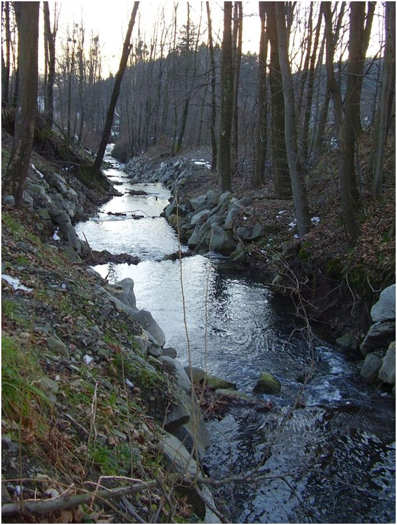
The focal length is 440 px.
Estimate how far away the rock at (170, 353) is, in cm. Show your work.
Opposite edges: (162, 349), (177, 354)
Real size ~ 22.4 cm
Size in pixels = sqrt((177 - 162)**2 + (354 - 349)**2) = 16 px
Distance = focal length * real size / size in pixels = 440 * 22.4 / 16 = 616.0 cm
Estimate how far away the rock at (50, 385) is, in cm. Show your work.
Opposite edges: (39, 379), (58, 389)
Real size ~ 14.9 cm
Size in pixels = sqrt((58 - 39)**2 + (389 - 379)**2) = 21 px
Distance = focal length * real size / size in pixels = 440 * 14.9 / 21 = 312.2 cm
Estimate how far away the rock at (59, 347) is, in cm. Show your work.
Opposite edges: (47, 341), (68, 352)
Real size ~ 20.6 cm
Size in pixels = sqrt((68 - 47)**2 + (352 - 341)**2) = 24 px
Distance = focal length * real size / size in pixels = 440 * 20.6 / 24 = 377.7 cm
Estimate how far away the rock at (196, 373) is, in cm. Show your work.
Opposite edges: (185, 366), (202, 381)
Real size ~ 30.3 cm
Size in pixels = sqrt((202 - 185)**2 + (381 - 366)**2) = 23 px
Distance = focal length * real size / size in pixels = 440 * 30.3 / 23 = 579.7 cm
